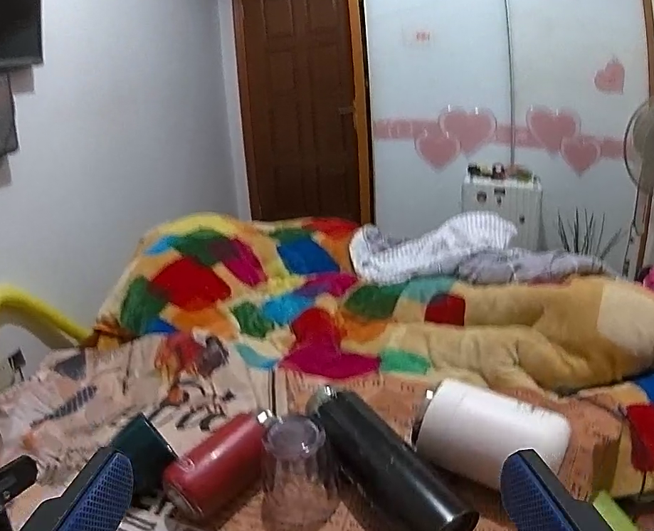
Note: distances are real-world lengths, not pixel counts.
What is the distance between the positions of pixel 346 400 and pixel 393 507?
0.129 metres

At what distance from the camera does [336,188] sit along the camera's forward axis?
2.939 meters

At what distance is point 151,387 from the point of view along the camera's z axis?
0.702 metres

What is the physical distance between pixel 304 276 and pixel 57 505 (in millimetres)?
1033

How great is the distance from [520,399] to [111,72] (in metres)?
2.049

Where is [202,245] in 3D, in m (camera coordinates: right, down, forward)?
(-0.295, -0.053, 1.023)

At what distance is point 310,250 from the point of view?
3.848ft

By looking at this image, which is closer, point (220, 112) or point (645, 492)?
point (645, 492)

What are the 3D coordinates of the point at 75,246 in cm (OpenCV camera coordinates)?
(-101.7, -10.8, 159.1)

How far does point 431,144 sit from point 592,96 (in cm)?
89.9

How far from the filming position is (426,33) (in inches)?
76.52

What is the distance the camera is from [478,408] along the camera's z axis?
357 mm

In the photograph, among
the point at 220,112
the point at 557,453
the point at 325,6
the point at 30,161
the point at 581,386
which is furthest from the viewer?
the point at 220,112

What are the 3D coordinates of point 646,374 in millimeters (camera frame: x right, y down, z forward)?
(560, 164, 602)

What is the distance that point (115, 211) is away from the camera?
1851 mm

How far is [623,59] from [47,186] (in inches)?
104.85

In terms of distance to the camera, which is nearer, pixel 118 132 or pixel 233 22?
pixel 118 132

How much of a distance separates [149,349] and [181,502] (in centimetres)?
48.0

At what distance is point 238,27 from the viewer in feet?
8.893

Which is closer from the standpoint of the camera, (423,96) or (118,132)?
(118,132)

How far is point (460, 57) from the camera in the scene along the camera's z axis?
194.1cm

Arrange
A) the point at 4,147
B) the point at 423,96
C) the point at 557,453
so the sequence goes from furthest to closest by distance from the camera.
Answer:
the point at 423,96 > the point at 4,147 > the point at 557,453

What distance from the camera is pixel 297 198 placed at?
3042 millimetres
